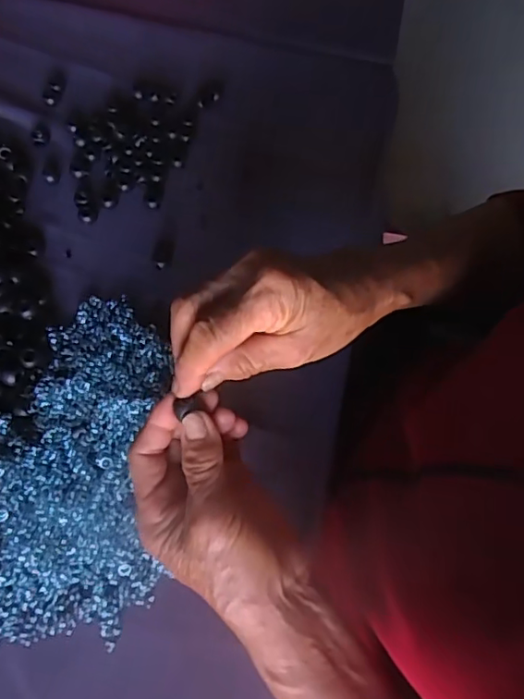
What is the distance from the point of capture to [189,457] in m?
0.29

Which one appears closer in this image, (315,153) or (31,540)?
(31,540)

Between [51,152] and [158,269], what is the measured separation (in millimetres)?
150

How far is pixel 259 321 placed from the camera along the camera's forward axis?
0.27 meters

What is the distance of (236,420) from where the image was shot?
314 mm

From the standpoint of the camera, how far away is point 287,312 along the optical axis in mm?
277

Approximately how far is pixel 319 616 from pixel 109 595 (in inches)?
5.01

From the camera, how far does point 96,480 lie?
1.165 feet

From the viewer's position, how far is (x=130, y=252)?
0.42m

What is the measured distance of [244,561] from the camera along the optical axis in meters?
0.28

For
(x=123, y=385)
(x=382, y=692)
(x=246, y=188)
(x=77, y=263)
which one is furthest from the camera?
(x=246, y=188)

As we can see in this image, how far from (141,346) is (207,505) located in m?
0.15

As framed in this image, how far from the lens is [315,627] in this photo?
29.5 centimetres

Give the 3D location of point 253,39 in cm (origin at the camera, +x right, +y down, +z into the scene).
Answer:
(-0.9, -32.1, 53.3)

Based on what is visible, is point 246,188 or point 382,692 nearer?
point 382,692

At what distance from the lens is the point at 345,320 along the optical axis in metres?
0.30

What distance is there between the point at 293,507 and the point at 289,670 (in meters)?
0.10

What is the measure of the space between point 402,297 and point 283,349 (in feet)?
0.27

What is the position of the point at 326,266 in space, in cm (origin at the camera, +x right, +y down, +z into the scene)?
(3.4, -4.8, 30.4)

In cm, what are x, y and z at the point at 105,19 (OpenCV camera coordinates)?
(-15.9, -33.6, 51.1)

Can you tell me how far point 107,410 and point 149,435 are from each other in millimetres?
74

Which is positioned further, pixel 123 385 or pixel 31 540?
pixel 123 385

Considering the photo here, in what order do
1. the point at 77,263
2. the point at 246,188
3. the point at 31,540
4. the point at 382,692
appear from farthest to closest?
the point at 246,188, the point at 77,263, the point at 31,540, the point at 382,692
